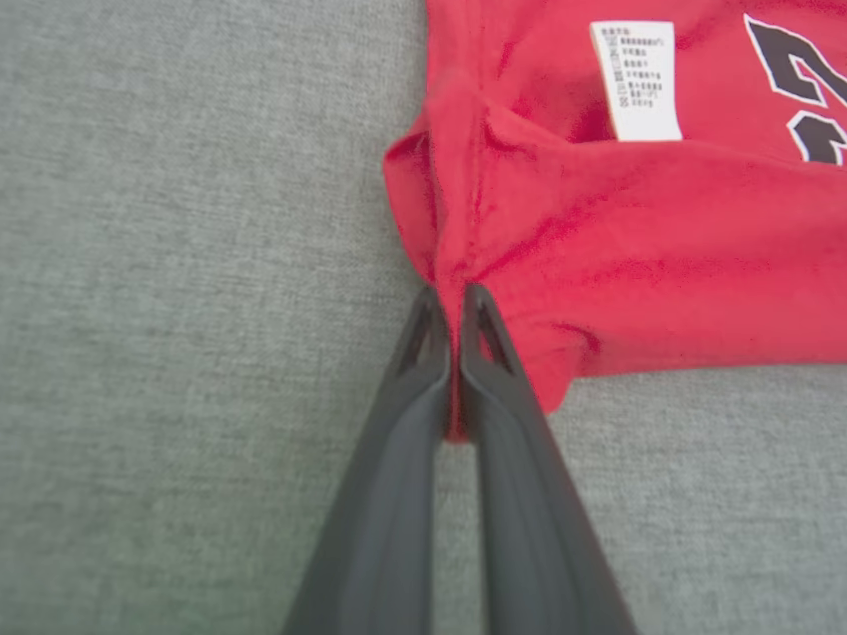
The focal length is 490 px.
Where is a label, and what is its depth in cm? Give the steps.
Location: (636, 80)
Edge pixels: (632, 21), (640, 140)
Apparent size = sqrt((640 - 632)^2 + (140 - 21)^2) = 119 px
Actual size ≈ 3.5 cm
Depth = focal length * actual size / apparent size = 490 * 3.5 / 119 = 14.4 cm
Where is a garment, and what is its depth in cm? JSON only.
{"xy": [730, 241], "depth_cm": 14.4}
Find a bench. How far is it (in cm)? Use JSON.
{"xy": [79, 271], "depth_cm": 9.8}
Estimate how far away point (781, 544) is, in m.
0.120
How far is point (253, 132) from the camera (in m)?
0.120
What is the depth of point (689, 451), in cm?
12.1
